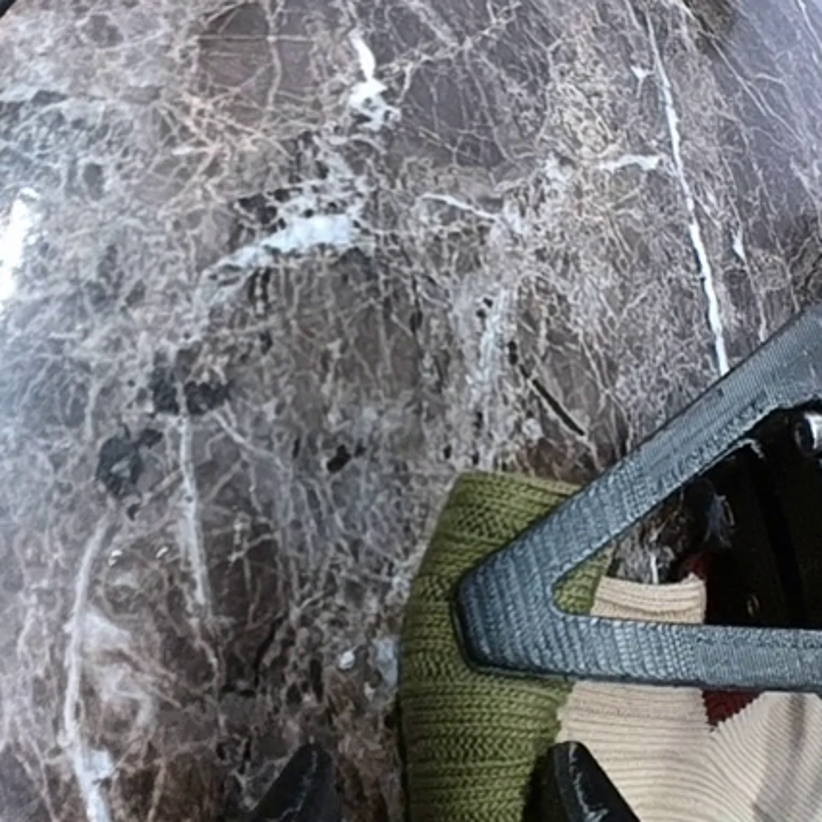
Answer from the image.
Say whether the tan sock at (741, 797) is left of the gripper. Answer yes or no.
No.

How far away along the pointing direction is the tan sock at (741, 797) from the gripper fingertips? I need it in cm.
Approximately 2.7 cm.

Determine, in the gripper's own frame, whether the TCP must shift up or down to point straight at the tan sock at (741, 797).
Down.

